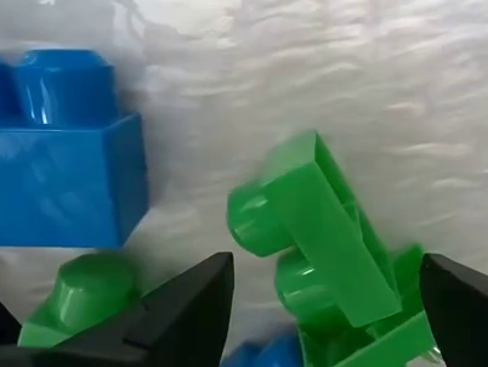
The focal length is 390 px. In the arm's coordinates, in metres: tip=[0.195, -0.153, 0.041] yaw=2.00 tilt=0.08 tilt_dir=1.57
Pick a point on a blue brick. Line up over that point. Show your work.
Blue brick: at (18, 150)
Going straight down, the gripper lands at: (311, 256)
Error right in the image ≈ -0.079 m
Error up in the image ≈ 0.033 m
Image right, in the arm's axes = (cos(yaw), sin(yaw)) = (cos(2.00), sin(2.00)) = (-0.416, 0.909)
Image up, in the arm's axes = (-sin(yaw), cos(yaw)) = (-0.909, -0.416)
Move = error right × image right + error up × image up = -0.079 × (-0.416, 0.909) + 0.033 × (-0.909, -0.416) = (0.003, -0.086) m
New position = tip + move = (0.195, -0.153) + (0.003, -0.086) = (0.198, -0.239) m
Distance to move = √(0.003² + (-0.086)²) = 0.086 m
Lined up before moving (within 0.02 m)? 0.086 ≥ 0.02, so no
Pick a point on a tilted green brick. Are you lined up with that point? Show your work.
Tilted green brick: at (330, 264)
Going straight down, the gripper lands at: (311, 256)
Error right in the image ≈ 0.006 m
Error up in the image ≈ -0.003 m
Image right, in the arm's axes = (cos(yaw), sin(yaw)) = (cos(2.00), sin(2.00)) = (-0.416, 0.909)
Image up, in the arm's axes = (-sin(yaw), cos(yaw)) = (-0.909, -0.416)
Move = error right × image right + error up × image up = 0.006 × (-0.416, 0.909) + (-0.003) × (-0.909, -0.416) = (0.000, 0.007) m
New position = tip + move = (0.195, -0.153) + (0.000, 0.007) = (0.195, -0.146) m
Distance to move = √(0.000² + 0.007²) = 0.007 m
Lined up (within 0.02 m)? 0.007 < 0.02, so yes
